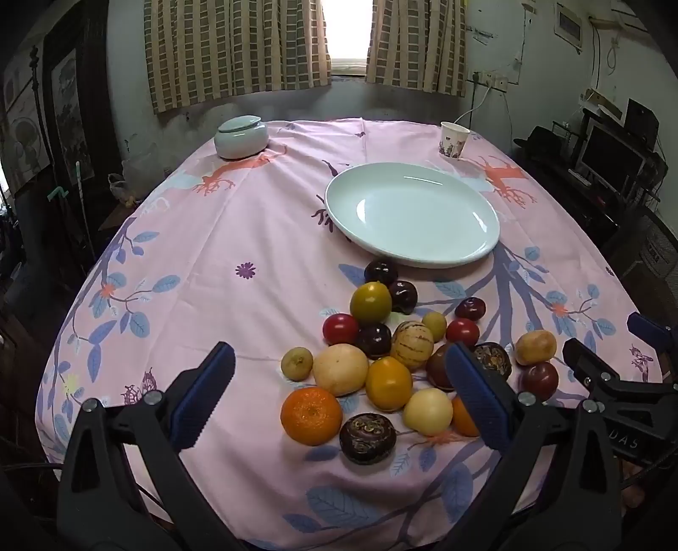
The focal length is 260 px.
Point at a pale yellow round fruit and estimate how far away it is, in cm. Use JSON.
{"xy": [340, 368], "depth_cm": 18.7}
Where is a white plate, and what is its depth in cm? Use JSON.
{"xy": [415, 215], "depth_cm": 36.8}
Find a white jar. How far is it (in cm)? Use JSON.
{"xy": [241, 136], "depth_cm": 51.2}
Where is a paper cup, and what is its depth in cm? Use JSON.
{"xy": [453, 134], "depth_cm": 49.1}
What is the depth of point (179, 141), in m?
1.097
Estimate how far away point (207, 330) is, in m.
0.237
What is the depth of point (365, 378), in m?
0.190
